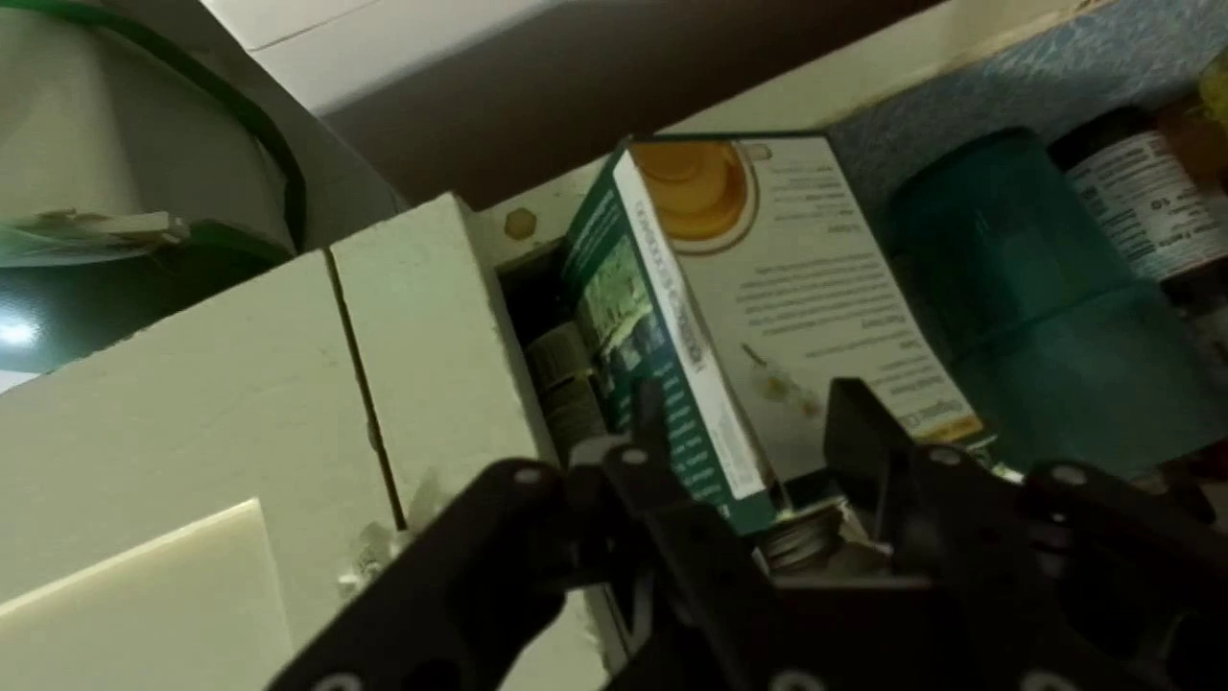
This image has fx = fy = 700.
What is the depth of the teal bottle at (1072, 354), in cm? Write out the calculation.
Real size ≈ 14.2 cm
Edges: (954, 150), (1141, 474)
Size in the image = √((1141 − 954)² + (474 − 150)²) = 374 px
Depth = focal length × real size / size in the image = 700 × 14.2 / 374 = 26.6 cm
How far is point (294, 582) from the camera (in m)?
0.21
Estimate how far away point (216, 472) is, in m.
0.23
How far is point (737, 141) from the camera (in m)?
0.21
